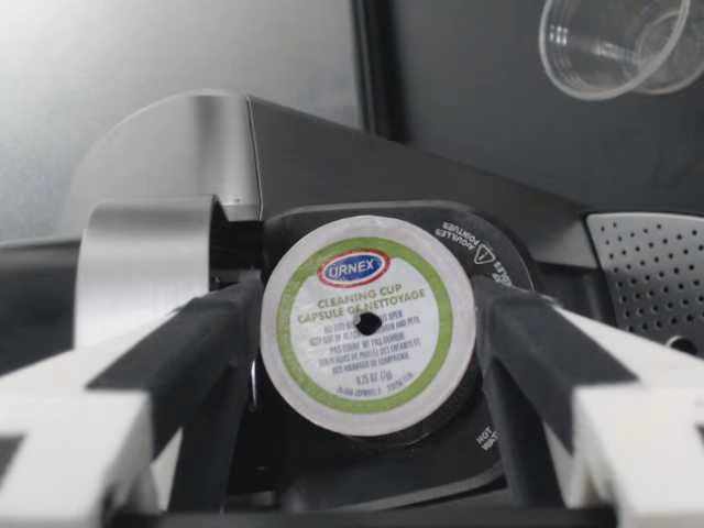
- Euclidean the point at (83, 179)–the point at (123, 366) (centimeters): 29.9
- the cup seen at (616, 45) → the point at (538, 19) length (centimeters): 8.4
- the point at (123, 366) distance from viewpoint (centimeters): 7.6
- Euclidean distance the point at (147, 185) to the point at (683, 228) (centimeters): 27.9
- true distance the point at (384, 106) to the point at (109, 319) (centimeters): 47.9
- depth of the point at (384, 106) (centimeters): 62.2
- depth at the cup seen at (616, 45) (centimeters): 44.1
